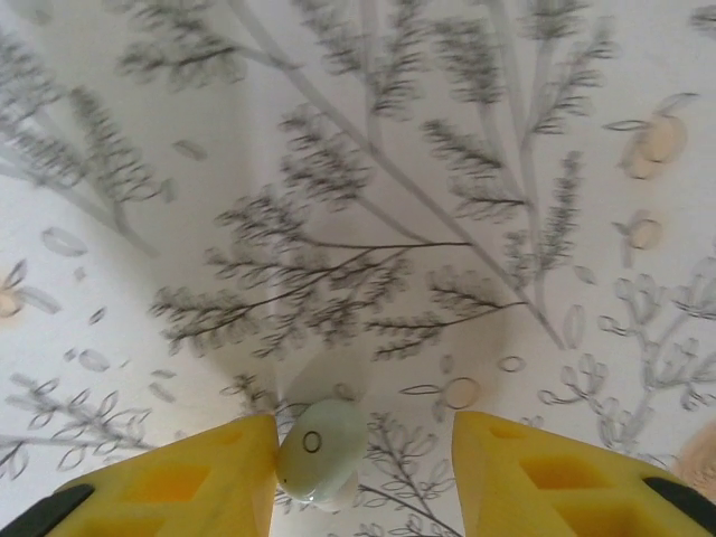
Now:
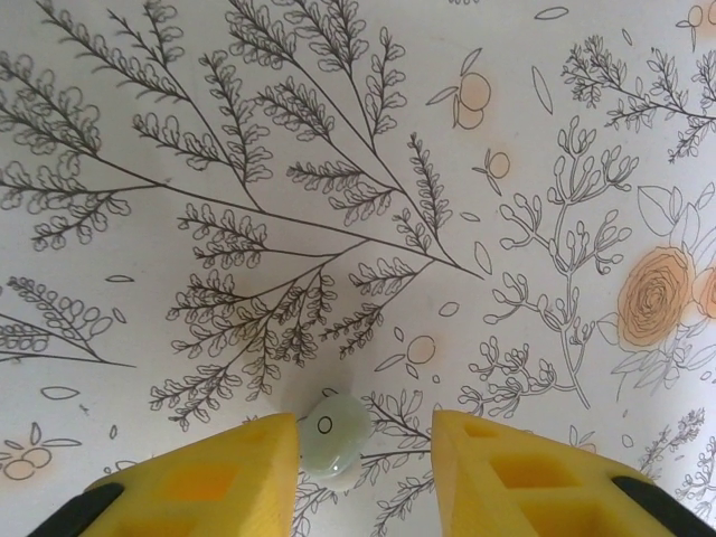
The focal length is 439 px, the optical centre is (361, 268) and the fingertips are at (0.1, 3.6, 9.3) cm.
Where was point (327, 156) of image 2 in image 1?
[472, 129]
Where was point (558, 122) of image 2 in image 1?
out of view
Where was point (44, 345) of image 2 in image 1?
[71, 183]
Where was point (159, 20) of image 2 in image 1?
out of view
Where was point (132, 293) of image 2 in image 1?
[195, 172]
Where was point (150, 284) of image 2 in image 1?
[219, 172]
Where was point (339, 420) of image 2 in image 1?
[335, 430]
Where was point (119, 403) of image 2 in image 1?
[118, 288]
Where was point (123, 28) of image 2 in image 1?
out of view
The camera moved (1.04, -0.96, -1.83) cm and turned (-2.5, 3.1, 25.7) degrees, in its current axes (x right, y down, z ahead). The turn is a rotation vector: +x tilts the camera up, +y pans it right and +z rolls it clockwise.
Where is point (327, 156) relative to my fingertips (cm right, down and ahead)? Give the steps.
Same point in image 1: (472, 129)
Lens distortion: small
With the camera's turn undone = (472, 129) rotated by (2.5, -3.1, -25.7) degrees = (374, 80)
Parallax in y = 80 - 156 = -76 px
Pixels from centre = 80 - 268 = -188 px
Depth = (focal length * move down - pixels from centre * move ahead) / parallax = (439 * (-0.96) - (-188) * (-1.83)) / (-76) = (-421.44 - 344.04) / (-76) = -765.48 / (-76) = 10.1 cm
Right of the camera = (x - centre x) * depth / focal length = (327 - 361) * 10.1 / 439 = -0.8 cm
Down from the camera = (y - centre y) * depth / focal length = (156 - 268) * 10.1 / 439 = -2.6 cm
Offset = (right, down, depth) - fingertips = (-0.8, -2.6, 10.1) - (0.1, 3.6, 9.3) = (-0.9, -6.2, 0.8) cm
Between the fingers? no
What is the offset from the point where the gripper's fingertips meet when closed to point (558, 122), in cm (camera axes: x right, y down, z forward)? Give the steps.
Same point in image 1: out of view, so can't triangulate
Depth ~ 12.1 cm
Right of the camera = (x - centre x) * depth / focal length = (558 - 361) * 12.1 / 439 = 5.4 cm
Down from the camera = (y - centre y) * depth / focal length = (122 - 268) * 12.1 / 439 = -4.0 cm
Offset = (right, down, depth) - fingertips = (5.4, -4.0, 12.1) - (0.1, 3.6, 9.3) = (5.3, -7.6, 2.8) cm
Between the fingers? no
